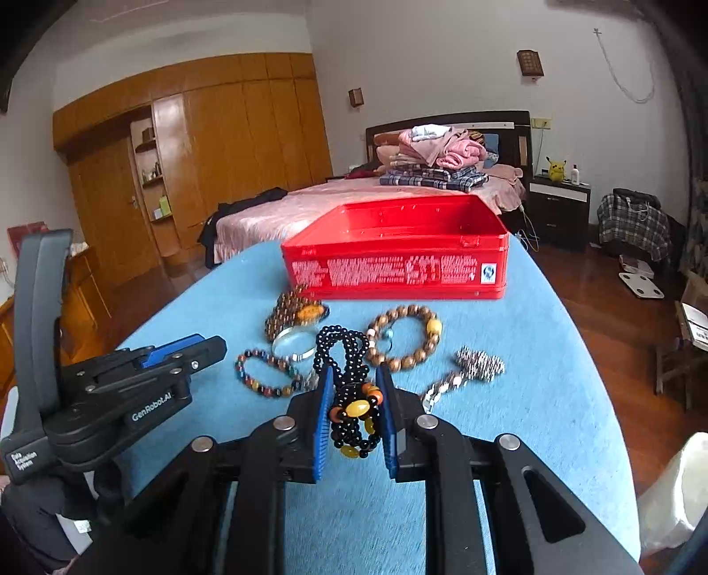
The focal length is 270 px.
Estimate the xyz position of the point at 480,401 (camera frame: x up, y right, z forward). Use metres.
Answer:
(-0.066, 0.083, 0.156)

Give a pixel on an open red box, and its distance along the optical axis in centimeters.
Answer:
(394, 261), 26.2 centimeters

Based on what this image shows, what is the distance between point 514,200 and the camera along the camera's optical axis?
5.219 ft

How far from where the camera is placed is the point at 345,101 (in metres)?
2.85

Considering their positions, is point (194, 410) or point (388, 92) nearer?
point (194, 410)

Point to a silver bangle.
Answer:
(294, 343)

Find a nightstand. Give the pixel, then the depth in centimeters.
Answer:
[558, 212], 142.8 centimeters

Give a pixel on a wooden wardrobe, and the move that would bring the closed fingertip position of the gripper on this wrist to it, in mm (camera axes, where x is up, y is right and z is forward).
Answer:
[199,146], offset (1831, -1789, 2275)

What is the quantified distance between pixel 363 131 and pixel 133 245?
3257mm

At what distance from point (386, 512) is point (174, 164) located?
11.207ft

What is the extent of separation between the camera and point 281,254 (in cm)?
49.7

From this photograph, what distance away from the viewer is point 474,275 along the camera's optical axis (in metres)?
0.25

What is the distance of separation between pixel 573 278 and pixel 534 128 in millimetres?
1362

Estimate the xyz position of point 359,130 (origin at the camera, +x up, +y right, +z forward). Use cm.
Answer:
(217.0, 6.2, 296.2)

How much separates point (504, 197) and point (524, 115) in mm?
916

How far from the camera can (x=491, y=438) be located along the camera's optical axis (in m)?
0.13

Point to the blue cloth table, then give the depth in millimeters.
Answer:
[531, 398], 145 millimeters

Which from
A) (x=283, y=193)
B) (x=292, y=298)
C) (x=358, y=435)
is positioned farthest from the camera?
(x=283, y=193)

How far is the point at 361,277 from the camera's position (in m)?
0.28

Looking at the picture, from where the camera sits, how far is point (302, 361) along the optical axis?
226 mm

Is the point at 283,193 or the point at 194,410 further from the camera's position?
the point at 283,193

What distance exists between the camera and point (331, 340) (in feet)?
0.46

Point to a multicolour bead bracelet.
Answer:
(266,372)
